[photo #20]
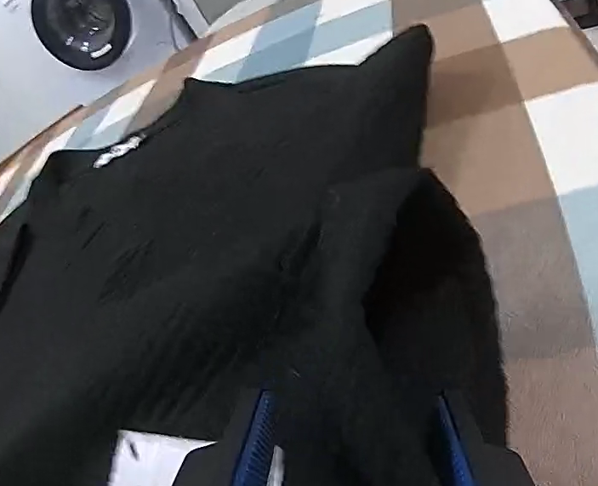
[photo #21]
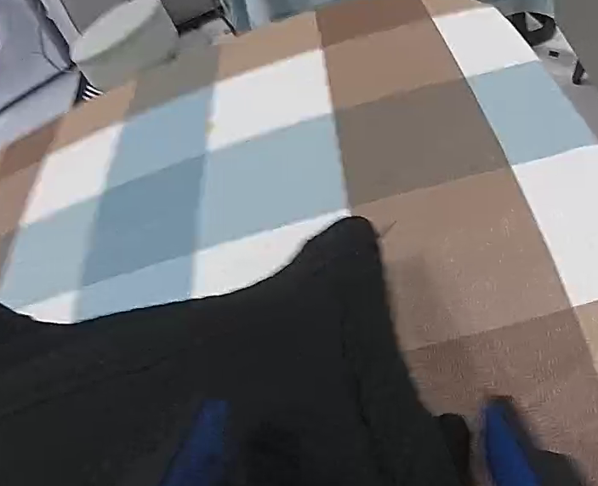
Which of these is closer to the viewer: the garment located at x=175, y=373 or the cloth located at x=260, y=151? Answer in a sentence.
Weighing the garment located at x=175, y=373 against the cloth located at x=260, y=151 for camera distance, the nearer is the garment.
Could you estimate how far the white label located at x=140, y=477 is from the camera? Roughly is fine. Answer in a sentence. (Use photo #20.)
The white label located at x=140, y=477 appears at a camera distance of 0.18 m.
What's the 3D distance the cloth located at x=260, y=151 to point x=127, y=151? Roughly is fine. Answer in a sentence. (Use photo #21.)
A string stretched from the cloth located at x=260, y=151 to point x=127, y=151 would measure 0.11 m.
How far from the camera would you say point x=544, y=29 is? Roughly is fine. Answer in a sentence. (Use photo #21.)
The camera is separated from point x=544, y=29 by 1.02 m.
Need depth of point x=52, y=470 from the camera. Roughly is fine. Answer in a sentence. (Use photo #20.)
The z-distance from the camera to point x=52, y=470 is 0.19 m.
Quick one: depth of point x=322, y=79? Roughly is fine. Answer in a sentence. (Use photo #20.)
The estimated depth of point x=322, y=79 from the camera is 0.33 m.
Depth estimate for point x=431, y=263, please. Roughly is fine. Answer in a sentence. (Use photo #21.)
The image puts point x=431, y=263 at a depth of 0.19 m.
